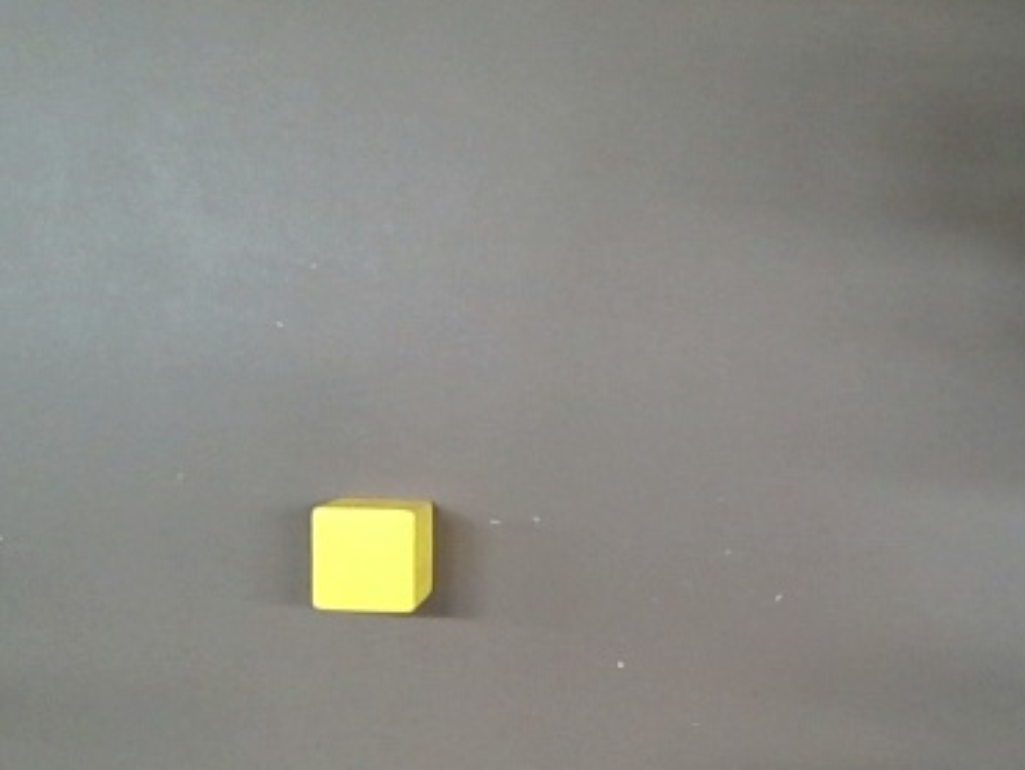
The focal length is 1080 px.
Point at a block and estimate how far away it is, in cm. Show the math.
Position in the image: (369, 552)
Edge pixels: (311, 556), (436, 556)
Size in the image = 436 − 311 = 125 px
Actual size ≈ 5.9 cm
Depth = focal length × actual size ÷ size in the image = 1080 × 5.9 ÷ 125 = 51.0 cm
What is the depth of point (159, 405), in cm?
55.5
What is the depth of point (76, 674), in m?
0.57
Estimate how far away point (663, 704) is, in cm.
56.1
